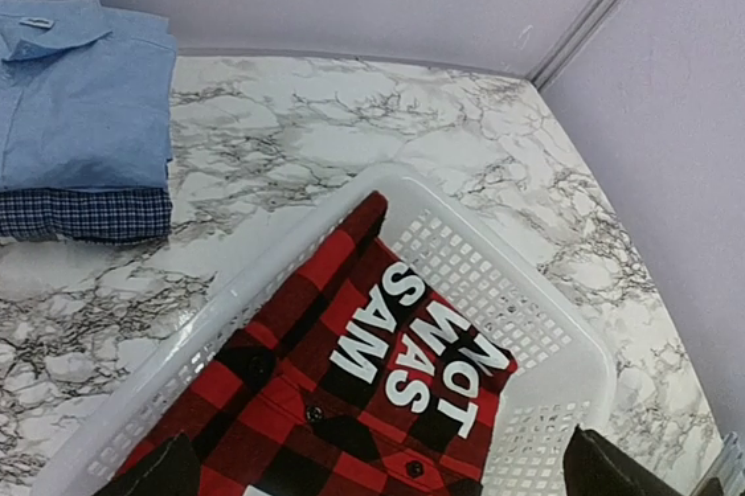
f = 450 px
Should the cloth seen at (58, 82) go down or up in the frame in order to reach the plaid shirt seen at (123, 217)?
down
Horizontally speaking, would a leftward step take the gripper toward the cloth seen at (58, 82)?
yes
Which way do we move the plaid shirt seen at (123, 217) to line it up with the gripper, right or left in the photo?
right
